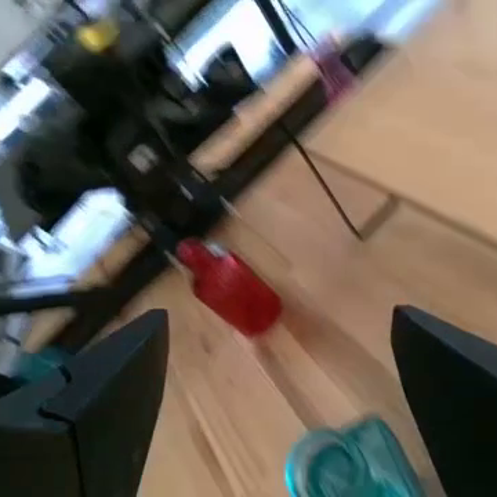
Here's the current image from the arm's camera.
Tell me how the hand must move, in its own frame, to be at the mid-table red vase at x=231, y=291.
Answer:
1.9 cm left, then 13.7 cm down, then 29.8 cm forward
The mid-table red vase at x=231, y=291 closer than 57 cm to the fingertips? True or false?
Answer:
true
